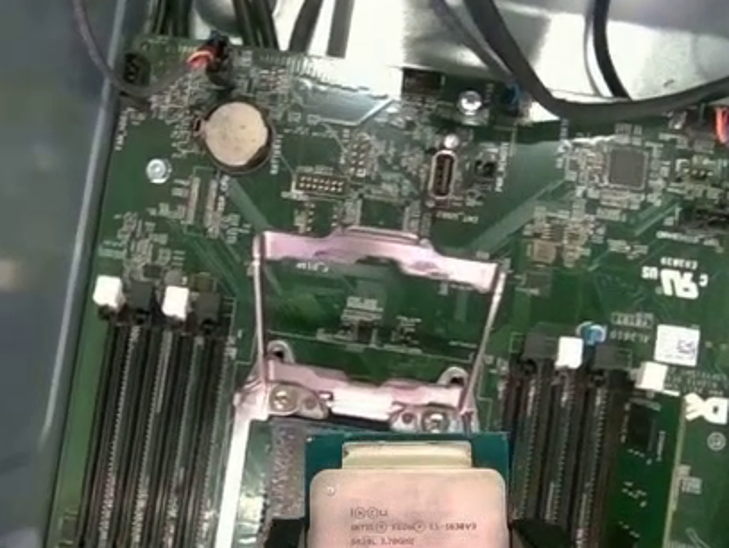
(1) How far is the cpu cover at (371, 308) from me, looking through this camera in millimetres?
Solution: 222
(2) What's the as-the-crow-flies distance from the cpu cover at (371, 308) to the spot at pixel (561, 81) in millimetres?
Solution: 100
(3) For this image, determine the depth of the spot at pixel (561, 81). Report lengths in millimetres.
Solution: 238
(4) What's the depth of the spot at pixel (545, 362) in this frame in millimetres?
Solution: 209
